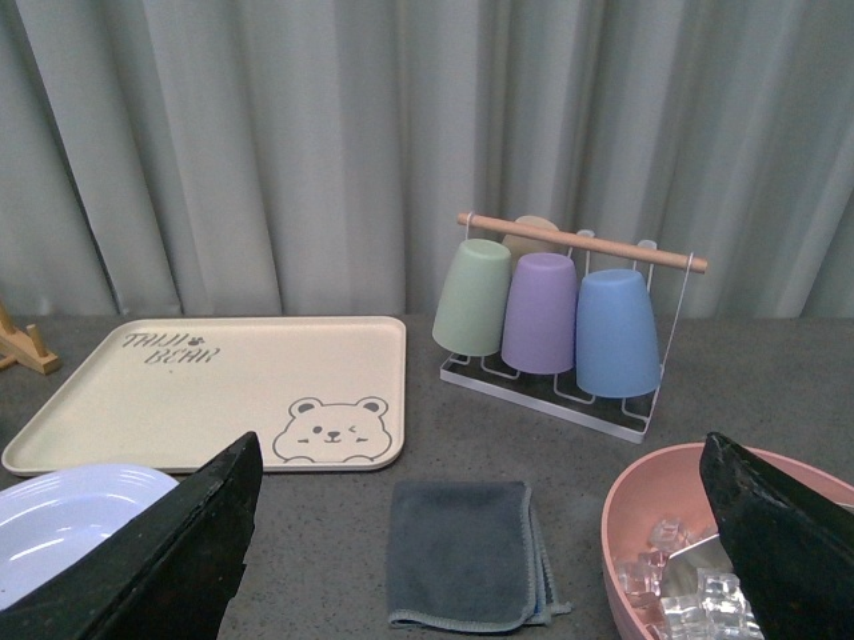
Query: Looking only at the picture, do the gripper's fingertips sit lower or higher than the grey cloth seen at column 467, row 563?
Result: higher
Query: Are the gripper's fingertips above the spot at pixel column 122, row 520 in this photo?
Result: yes
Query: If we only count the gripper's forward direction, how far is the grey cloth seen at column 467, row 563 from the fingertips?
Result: about 185mm
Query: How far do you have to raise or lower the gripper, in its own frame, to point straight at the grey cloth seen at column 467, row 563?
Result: down 290mm
